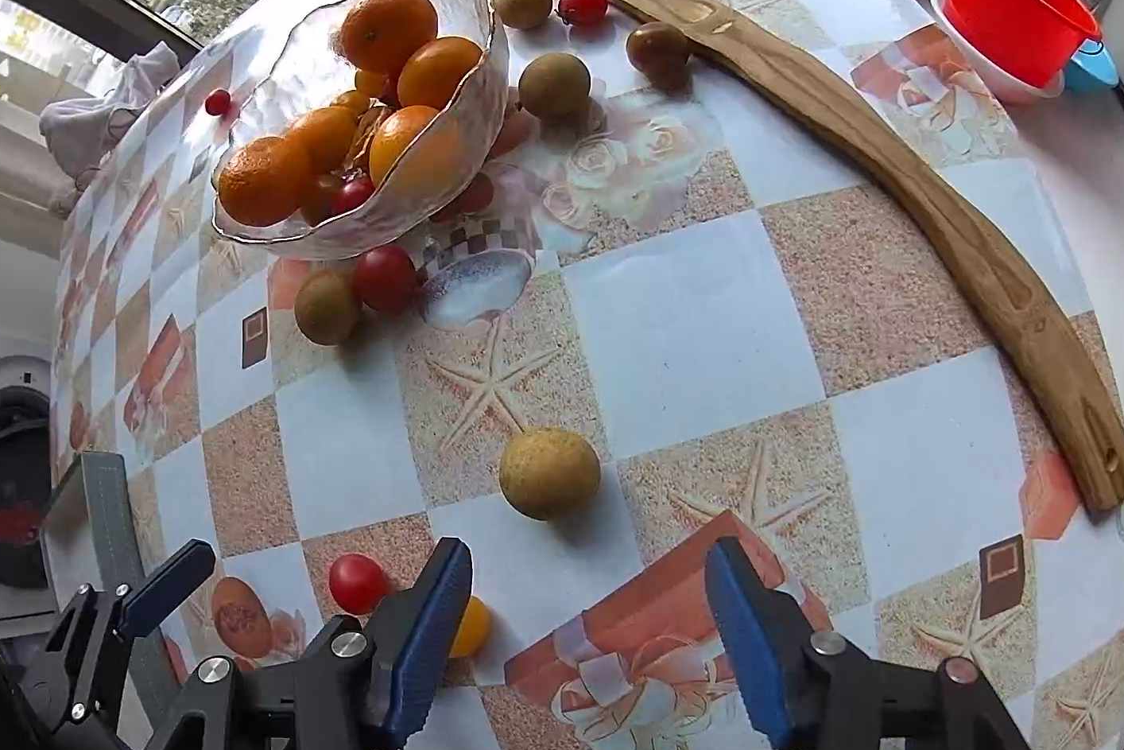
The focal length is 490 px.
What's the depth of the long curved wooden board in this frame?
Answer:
About 4.7 in
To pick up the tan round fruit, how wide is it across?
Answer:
About 1.1 in
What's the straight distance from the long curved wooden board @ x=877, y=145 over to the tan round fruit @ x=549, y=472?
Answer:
About 5.8 in
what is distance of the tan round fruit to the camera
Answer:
About 5.0 in
